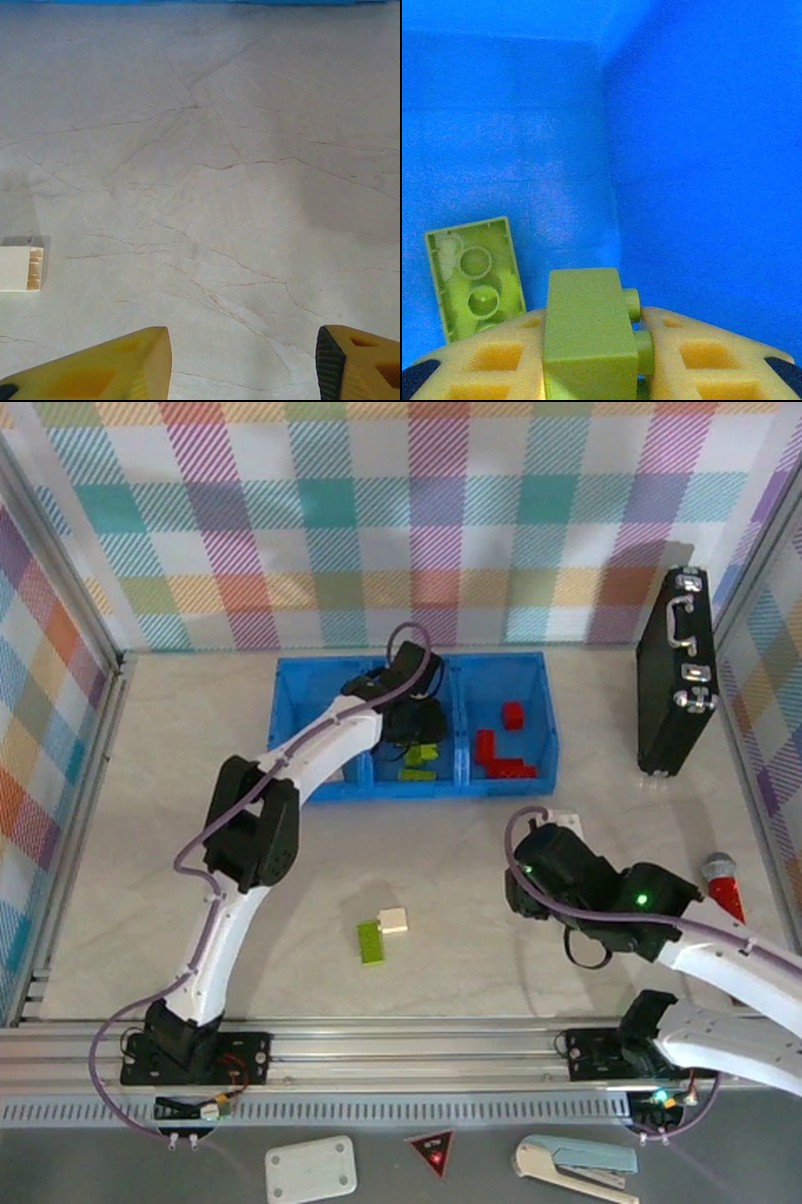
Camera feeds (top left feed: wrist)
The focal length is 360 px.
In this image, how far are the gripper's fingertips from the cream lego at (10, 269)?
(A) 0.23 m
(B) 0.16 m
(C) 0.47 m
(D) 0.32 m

A

